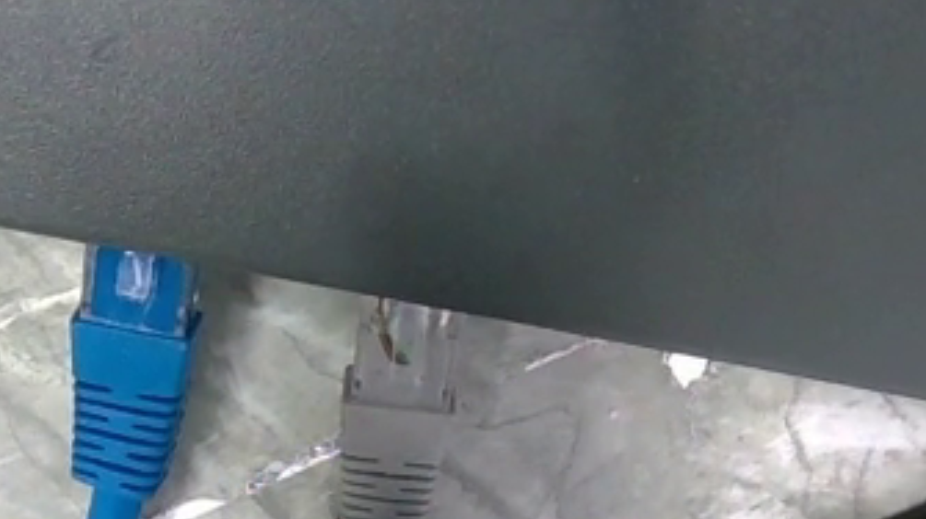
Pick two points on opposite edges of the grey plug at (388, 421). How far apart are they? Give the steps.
Real span: about 1.3 cm
Edge pixels: (340, 417), (453, 427)
Span in pixels = sqrt((453 - 340)^2 + (427 - 417)^2) = 113 px
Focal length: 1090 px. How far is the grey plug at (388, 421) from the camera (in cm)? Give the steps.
Depth = focal length * real span / span in pixels = 1090 * 1.3 / 113 = 12.5 cm
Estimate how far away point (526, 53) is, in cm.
9.9
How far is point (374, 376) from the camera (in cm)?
12.6
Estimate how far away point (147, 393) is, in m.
0.130
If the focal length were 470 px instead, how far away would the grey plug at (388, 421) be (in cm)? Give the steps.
Depth = focal length * real span / span in pixels = 470 * 1.3 / 113 = 5.4 cm
